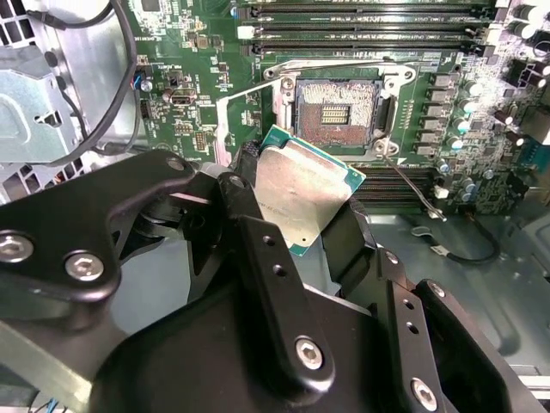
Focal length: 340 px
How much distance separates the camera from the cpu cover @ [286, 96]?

~23.7 centimeters

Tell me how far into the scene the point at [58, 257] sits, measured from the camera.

~6.3 centimeters

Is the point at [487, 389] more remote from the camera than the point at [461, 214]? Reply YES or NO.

NO

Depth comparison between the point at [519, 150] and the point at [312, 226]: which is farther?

The point at [519, 150]

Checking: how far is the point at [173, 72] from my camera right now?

~23.4 centimeters

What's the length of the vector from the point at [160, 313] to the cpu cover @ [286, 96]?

~16.6 centimeters

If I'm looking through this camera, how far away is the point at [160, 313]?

~21.3 centimeters

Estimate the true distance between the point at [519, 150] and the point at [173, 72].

~26.5 centimeters

